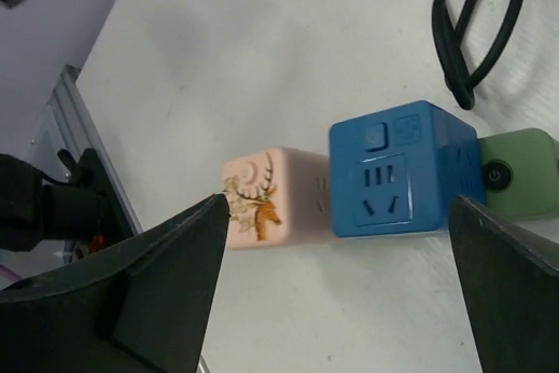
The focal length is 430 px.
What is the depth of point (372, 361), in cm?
28.3
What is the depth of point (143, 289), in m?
0.087
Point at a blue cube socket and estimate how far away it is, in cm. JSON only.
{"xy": [403, 159], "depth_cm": 19.3}
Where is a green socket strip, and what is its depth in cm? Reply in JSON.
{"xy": [520, 161], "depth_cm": 22.2}
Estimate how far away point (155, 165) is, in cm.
48.0
